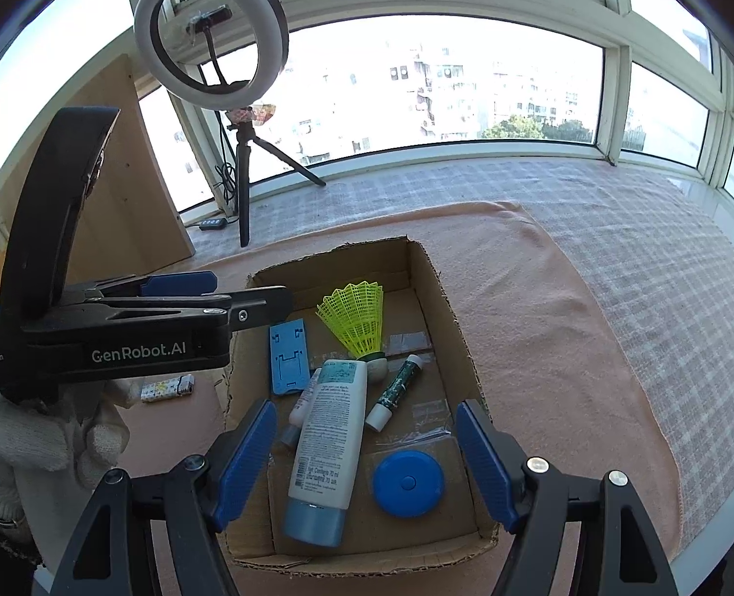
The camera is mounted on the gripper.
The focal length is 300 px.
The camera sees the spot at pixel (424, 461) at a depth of 18.4 centimetres.
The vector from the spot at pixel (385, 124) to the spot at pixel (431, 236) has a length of 30.1 centimetres.
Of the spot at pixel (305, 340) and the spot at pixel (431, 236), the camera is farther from the spot at pixel (431, 236).
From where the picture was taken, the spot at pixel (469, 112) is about 50.7 centimetres away.
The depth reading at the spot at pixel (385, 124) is 52.1 centimetres.
